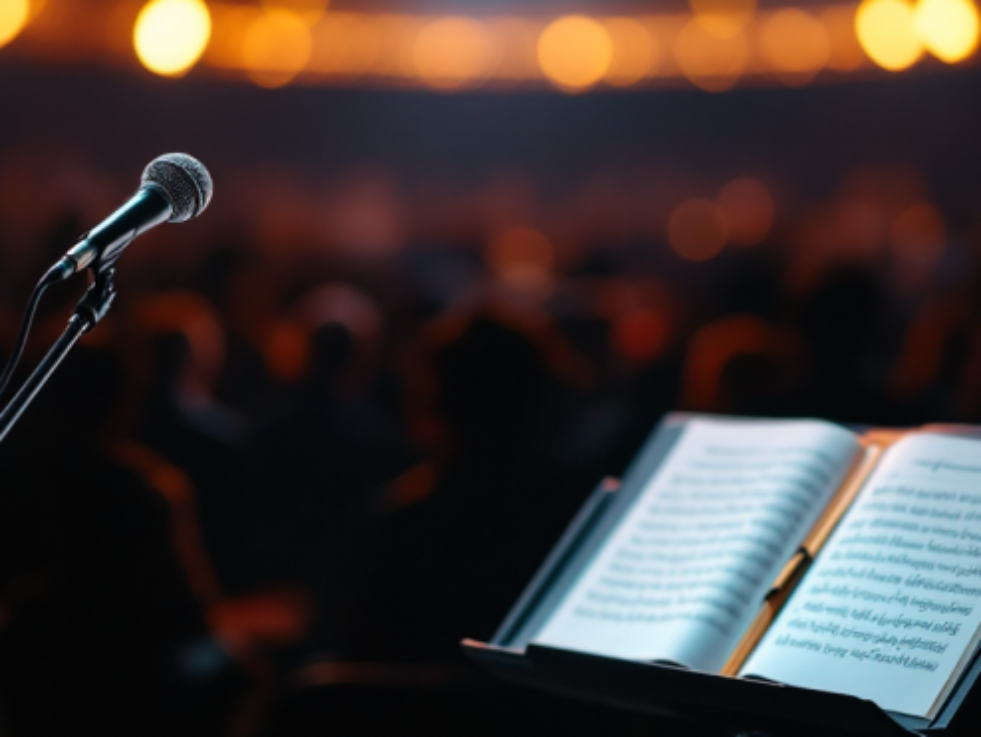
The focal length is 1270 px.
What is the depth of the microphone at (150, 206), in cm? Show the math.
Opposite edges: (44, 277), (213, 185)
Physical span across the line of sight: about 23.5 cm
Span in pixels = sqrt((213 - 44)^2 + (277 - 185)^2) = 192 px
Distance from the camera = focal length * physical span / span in pixels = 1270 * 23.5 / 192 = 155.4 cm
